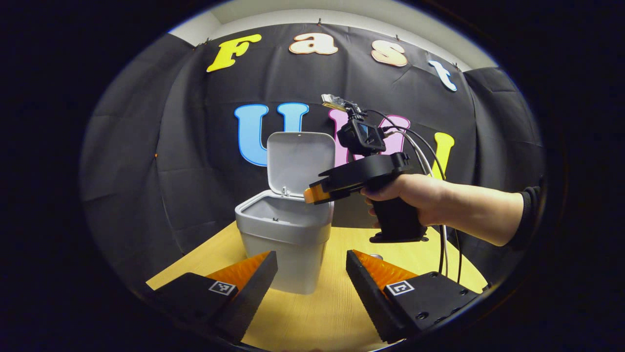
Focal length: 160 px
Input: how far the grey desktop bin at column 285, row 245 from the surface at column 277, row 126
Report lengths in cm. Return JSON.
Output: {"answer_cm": 52.0}
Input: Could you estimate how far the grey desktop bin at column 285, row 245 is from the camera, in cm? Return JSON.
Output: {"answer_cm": 26.7}
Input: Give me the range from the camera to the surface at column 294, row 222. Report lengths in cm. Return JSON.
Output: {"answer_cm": 48.9}
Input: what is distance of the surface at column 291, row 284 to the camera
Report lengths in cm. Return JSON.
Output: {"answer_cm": 31.6}
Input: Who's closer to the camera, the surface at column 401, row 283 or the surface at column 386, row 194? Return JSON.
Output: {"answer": "surface at column 401, row 283"}
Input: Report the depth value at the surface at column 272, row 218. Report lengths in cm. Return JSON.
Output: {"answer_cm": 47.5}
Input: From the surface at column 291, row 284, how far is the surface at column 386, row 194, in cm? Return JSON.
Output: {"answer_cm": 35.2}
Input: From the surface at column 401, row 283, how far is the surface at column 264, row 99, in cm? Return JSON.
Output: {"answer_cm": 72.3}
